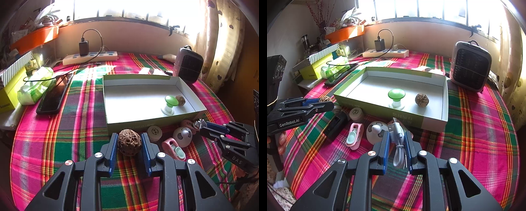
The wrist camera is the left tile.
How far away from the viewer does the wrinkled brown walnut at pixel (129, 142) sit in centimeters? Number only. 9.8
Where along the depth axis is the shallow white-lined box at pixel (113, 103), counting from the camera in centimeters? Number only. 21.8
From the camera's point of view, is the spot at pixel (154, 89) more than 20 centimeters away? yes
What's the depth to the spot at pixel (59, 104) in centimeters? Number only. 18.7
quick q: the spot at pixel (77, 40) farther from cam than the spot at pixel (199, 118)? yes
Say the depth of the spot at pixel (176, 150). Use centimeters. Number only. 13.9
Would you say the spot at pixel (203, 120) lies more than 10 centimeters from where the camera is? yes
Say the depth of the spot at pixel (140, 96). Use centimeters. Number only. 24.6
